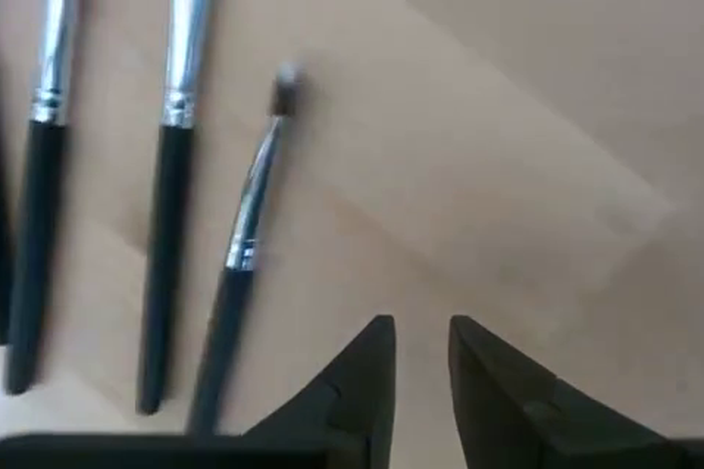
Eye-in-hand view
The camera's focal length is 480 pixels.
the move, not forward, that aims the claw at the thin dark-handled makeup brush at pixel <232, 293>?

4.9 cm left, 0.6 cm up

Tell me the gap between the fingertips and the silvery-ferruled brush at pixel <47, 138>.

11.4 cm

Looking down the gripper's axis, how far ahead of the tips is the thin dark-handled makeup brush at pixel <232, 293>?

1.7 cm

